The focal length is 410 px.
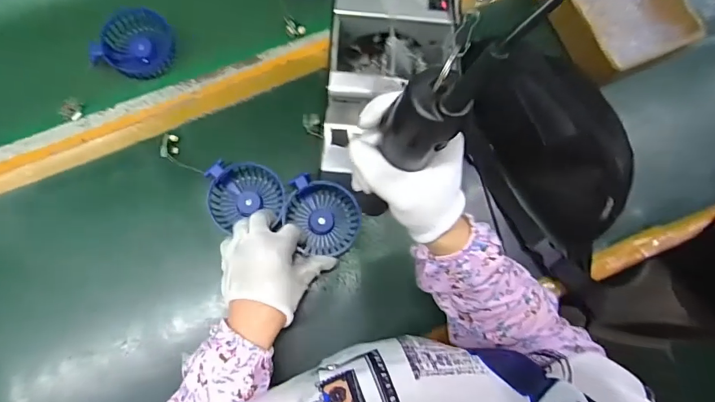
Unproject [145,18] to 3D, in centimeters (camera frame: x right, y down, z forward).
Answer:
(-28.2, -24.2, 52.8)

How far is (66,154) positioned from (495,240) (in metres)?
0.503

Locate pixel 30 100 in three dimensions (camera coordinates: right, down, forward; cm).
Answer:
(-49.7, -15.2, 58.3)

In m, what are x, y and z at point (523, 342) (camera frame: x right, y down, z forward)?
(0.151, 0.132, 0.389)

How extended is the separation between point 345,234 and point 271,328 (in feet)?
0.483

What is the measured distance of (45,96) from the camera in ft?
1.951

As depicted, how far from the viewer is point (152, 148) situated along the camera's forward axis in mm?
500

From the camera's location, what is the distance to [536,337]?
388 mm

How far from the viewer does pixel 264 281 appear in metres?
0.406

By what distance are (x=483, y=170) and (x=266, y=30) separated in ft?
1.517

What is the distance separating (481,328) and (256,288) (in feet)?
0.721

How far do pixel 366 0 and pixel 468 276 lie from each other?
27.3cm

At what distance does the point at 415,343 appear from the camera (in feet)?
1.100

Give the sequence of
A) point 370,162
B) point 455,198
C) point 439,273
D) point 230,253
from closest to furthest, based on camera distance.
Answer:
point 370,162
point 455,198
point 439,273
point 230,253

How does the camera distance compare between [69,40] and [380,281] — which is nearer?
[380,281]

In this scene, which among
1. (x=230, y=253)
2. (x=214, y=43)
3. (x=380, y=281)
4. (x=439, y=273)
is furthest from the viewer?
(x=214, y=43)

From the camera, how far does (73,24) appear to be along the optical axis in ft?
1.950

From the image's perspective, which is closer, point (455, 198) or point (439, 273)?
point (455, 198)

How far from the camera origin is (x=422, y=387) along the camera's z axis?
0.959 ft

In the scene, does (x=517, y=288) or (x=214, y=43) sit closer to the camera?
(x=517, y=288)

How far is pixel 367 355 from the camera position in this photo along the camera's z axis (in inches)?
13.08

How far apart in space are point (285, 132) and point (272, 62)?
0.304 ft

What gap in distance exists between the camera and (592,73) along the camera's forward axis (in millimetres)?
551
